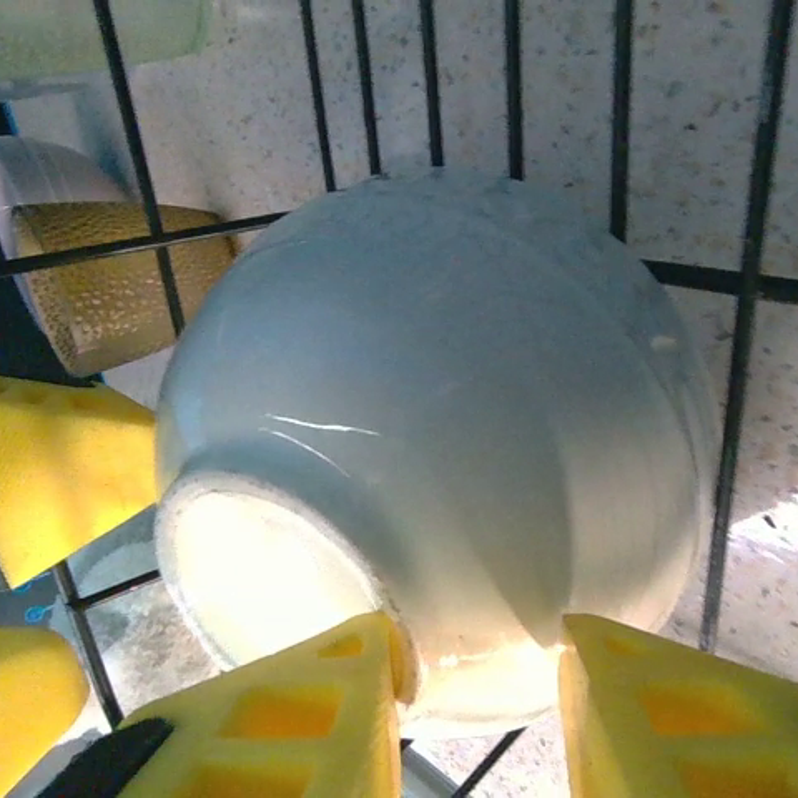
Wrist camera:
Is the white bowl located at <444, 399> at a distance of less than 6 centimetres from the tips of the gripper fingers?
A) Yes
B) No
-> A
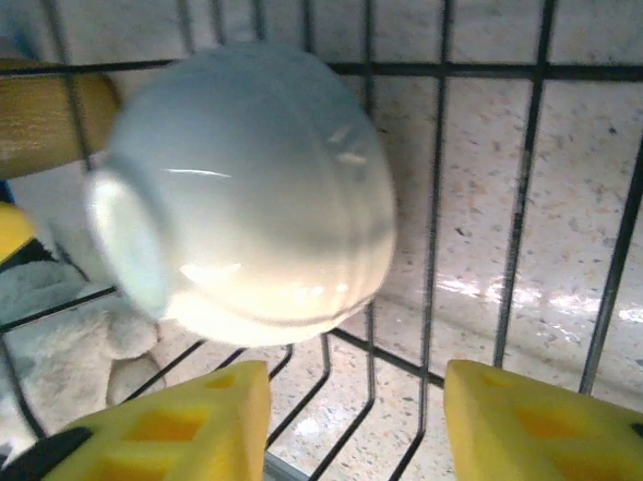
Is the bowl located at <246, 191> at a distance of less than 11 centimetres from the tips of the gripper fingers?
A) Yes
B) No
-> A
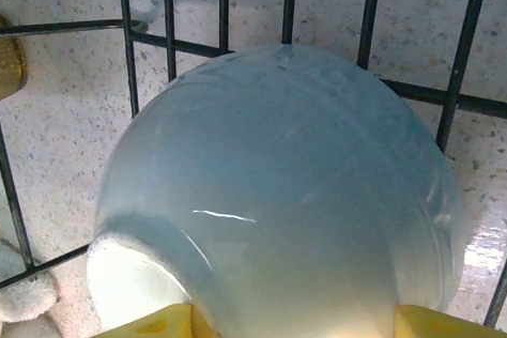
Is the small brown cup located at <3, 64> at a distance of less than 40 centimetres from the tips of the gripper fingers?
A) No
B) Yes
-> B
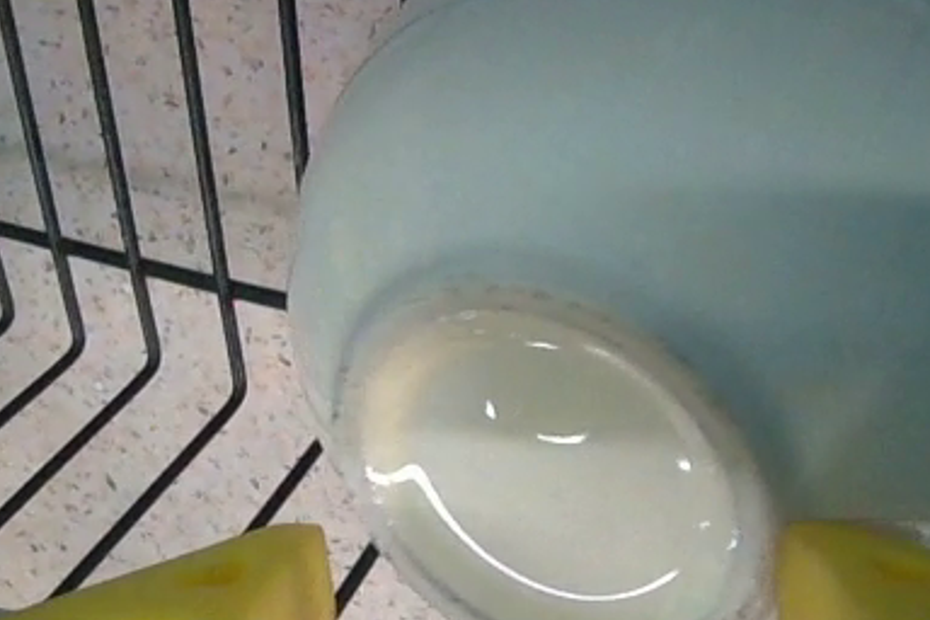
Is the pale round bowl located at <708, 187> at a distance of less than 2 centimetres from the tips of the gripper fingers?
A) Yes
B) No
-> B
